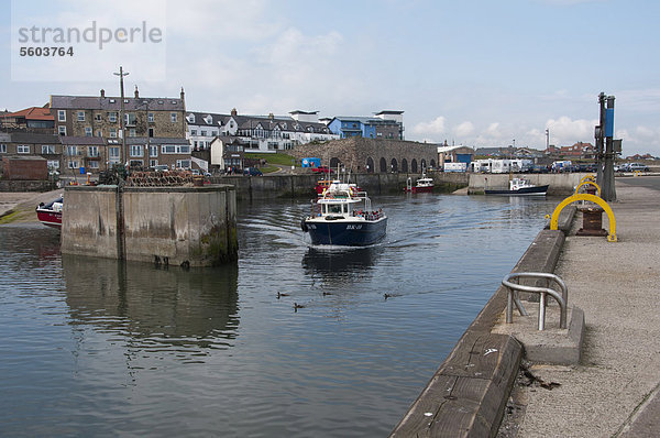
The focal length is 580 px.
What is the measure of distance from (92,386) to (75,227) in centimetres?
1822

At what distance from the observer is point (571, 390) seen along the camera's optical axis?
620 centimetres

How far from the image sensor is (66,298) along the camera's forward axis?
1934 cm

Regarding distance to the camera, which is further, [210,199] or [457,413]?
[210,199]

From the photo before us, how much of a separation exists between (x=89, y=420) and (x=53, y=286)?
12977mm

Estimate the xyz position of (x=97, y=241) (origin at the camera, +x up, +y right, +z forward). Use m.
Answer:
(-1.04, -10.76, 26.67)

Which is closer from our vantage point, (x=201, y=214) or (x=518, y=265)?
(x=518, y=265)

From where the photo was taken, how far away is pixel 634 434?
5047 mm

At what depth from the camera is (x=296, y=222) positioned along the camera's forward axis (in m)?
42.3

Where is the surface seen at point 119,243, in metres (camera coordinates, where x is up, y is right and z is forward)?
(-1.11, -9.41, 25.77)

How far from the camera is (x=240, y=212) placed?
51250 millimetres

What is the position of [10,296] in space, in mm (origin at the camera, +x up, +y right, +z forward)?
(-2594, -10690, 19297)

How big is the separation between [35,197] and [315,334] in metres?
45.8

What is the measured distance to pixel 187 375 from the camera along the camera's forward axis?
11719 mm

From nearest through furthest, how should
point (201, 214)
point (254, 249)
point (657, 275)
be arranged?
point (657, 275)
point (201, 214)
point (254, 249)

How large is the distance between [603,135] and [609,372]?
2880cm

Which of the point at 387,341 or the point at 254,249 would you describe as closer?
the point at 387,341

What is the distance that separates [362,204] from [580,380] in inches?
2277

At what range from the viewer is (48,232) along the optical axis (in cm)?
3694

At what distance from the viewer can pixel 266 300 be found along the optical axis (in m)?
18.2

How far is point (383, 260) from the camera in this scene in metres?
26.2

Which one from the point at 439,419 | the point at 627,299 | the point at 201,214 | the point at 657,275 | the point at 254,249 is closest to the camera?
the point at 439,419

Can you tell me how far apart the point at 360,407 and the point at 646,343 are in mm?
4459
